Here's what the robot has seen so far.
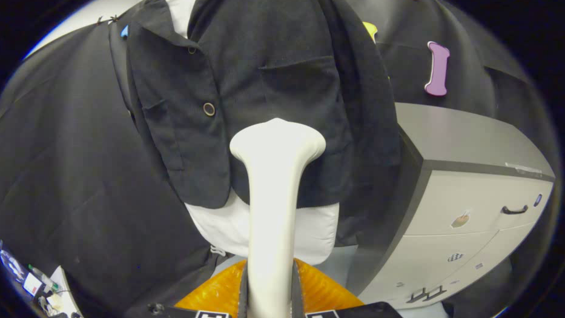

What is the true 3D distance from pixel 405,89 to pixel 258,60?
61.4 centimetres
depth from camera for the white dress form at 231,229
35.7 centimetres
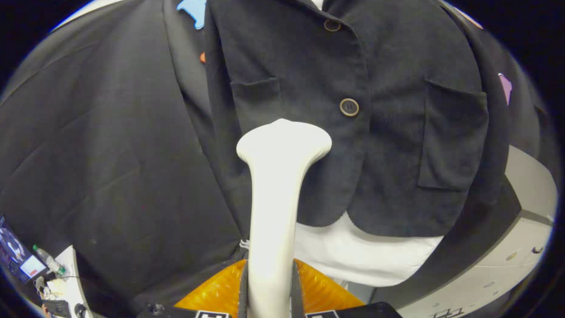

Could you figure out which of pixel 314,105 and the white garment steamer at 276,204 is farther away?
pixel 314,105
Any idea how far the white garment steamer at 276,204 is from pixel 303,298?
7.4 centimetres
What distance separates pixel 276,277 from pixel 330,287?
3.4 centimetres
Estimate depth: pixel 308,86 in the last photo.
20.5 centimetres
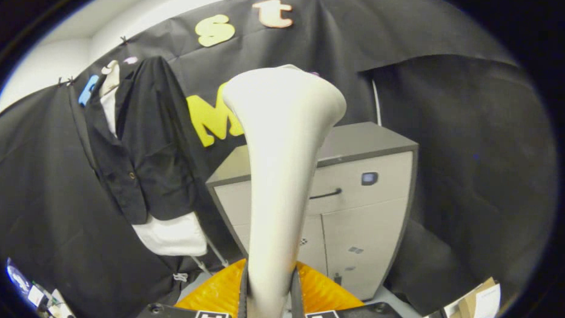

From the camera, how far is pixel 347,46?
61.2 centimetres
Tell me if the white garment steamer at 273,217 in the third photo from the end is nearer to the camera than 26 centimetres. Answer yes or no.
yes
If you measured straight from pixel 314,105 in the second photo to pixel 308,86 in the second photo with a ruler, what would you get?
2.7 centimetres
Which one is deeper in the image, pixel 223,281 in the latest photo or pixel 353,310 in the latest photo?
pixel 223,281 in the latest photo
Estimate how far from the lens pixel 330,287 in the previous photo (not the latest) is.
8.7 centimetres
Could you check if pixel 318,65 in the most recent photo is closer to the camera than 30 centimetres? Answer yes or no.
no
